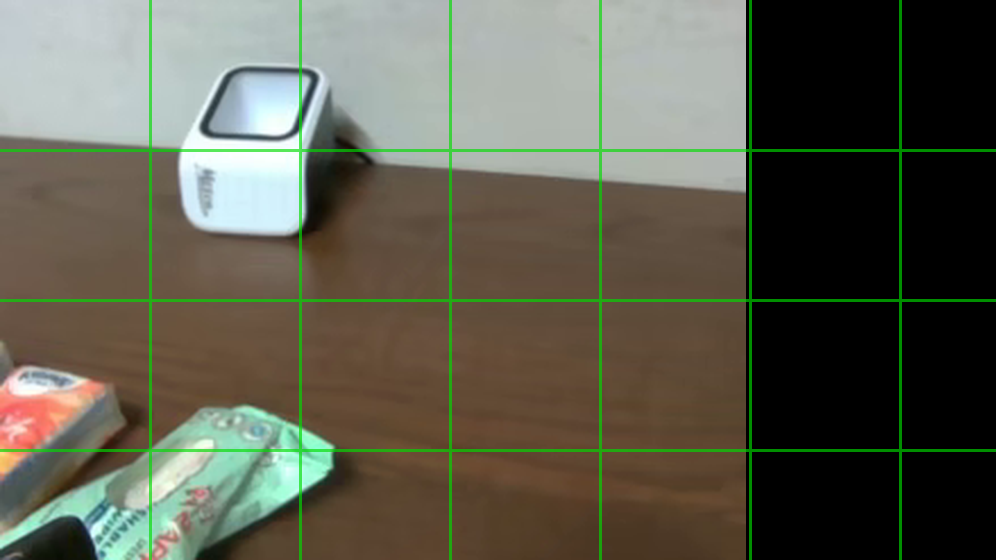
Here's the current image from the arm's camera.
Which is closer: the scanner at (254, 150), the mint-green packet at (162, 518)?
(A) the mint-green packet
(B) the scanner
A
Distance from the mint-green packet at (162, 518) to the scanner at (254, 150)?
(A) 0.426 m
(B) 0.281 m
B
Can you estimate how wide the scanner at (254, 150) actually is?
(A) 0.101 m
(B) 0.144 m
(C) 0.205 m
A
